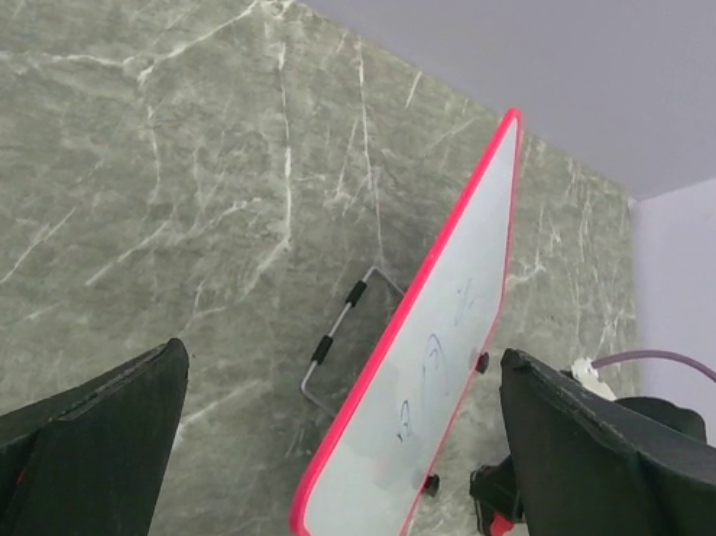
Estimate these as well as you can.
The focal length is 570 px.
Say which is nearer to the lens: point column 74, row 452 or point column 508, row 335.

point column 74, row 452

When you look at this photo, can you tell me which of the two, point column 492, row 129 or point column 378, row 129, is positioned farther away from the camera that took it?

point column 492, row 129

So is point column 388, row 507 further from the camera than 20 centimetres, would you say?

yes

What's the distance to point column 284, row 292 from the camera position?

51.3 centimetres

Depth reading at point column 22, row 0?

43.0 centimetres

How far is it from point column 284, row 292 over to point column 378, row 129?

22.7 centimetres

